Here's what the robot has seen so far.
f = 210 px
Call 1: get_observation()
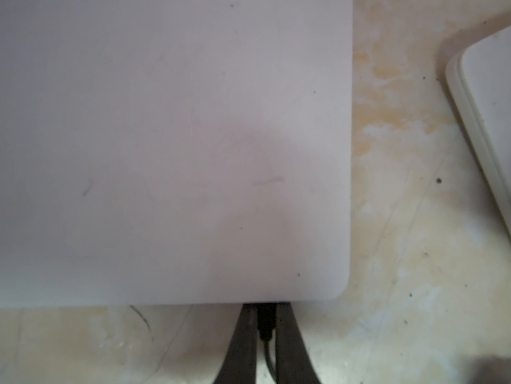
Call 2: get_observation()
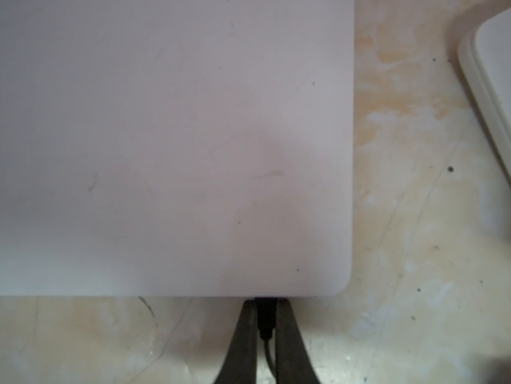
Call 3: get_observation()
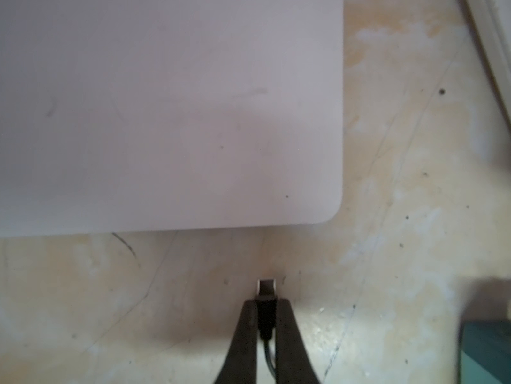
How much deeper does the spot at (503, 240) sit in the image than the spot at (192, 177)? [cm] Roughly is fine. 2 cm.
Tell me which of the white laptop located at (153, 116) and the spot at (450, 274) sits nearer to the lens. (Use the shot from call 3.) The white laptop located at (153, 116).
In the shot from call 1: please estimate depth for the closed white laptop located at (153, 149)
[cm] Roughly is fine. 8 cm.
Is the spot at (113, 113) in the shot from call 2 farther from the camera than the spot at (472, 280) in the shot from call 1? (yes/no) No.
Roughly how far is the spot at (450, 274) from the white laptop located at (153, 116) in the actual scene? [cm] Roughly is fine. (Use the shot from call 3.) 15 cm.
